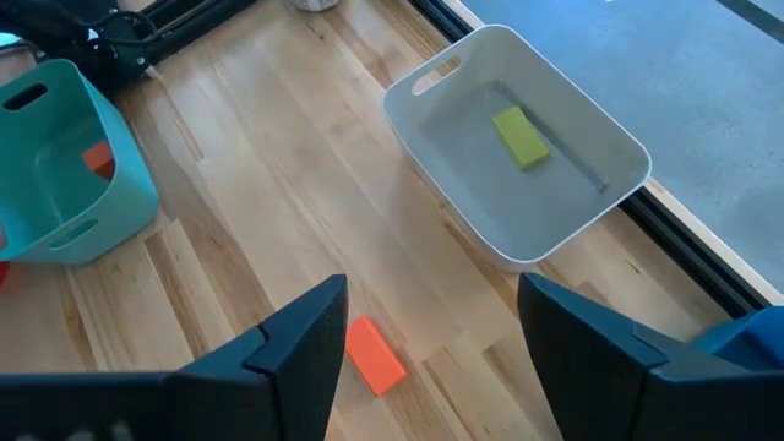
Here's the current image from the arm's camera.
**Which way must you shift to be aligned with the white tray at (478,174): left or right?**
Right.

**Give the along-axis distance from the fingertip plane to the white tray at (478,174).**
Approximately 29 centimeters.

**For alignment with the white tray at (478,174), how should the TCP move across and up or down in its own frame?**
Right by 7 centimeters, down by 4 centimeters.

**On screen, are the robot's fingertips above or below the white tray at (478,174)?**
Below.

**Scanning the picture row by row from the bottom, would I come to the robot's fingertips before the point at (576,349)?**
No.

